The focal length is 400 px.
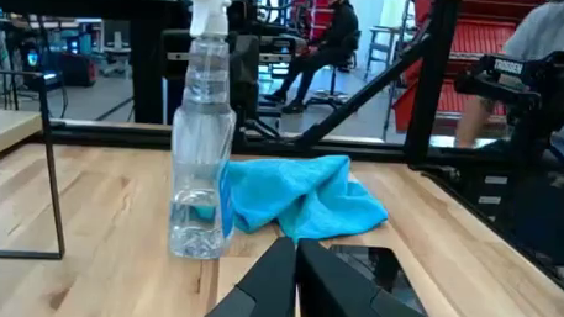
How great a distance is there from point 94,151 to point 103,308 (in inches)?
17.76

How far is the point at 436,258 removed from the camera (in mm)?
476

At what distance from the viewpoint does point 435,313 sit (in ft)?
1.24

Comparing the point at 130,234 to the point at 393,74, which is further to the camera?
the point at 393,74

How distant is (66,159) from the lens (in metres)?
0.67

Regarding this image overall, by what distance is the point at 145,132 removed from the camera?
80.2 cm

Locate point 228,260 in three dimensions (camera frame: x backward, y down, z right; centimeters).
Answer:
(-42.7, 11.2, -5.8)

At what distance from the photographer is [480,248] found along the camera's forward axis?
510mm

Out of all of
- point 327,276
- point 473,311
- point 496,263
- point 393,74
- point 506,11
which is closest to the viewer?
point 327,276

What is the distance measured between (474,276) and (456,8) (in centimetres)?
50.2

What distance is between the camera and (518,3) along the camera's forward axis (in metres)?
2.96

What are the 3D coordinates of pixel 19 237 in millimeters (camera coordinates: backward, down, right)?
(-425, 88, -295)

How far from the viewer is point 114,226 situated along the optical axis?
1.543 ft

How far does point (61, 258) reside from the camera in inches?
15.62

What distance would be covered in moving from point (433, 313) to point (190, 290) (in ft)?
0.77

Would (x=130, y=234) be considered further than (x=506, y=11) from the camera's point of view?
No

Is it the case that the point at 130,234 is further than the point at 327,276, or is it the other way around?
the point at 130,234

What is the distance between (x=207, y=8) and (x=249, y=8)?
0.797 ft

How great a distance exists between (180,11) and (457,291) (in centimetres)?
94.4

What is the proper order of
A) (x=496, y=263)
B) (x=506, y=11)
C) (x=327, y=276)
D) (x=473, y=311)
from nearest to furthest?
(x=327, y=276), (x=473, y=311), (x=496, y=263), (x=506, y=11)

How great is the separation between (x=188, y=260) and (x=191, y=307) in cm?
7.5

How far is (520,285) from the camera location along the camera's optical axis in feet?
1.43

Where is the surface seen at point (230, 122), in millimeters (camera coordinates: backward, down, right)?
(-398, -35, -52)
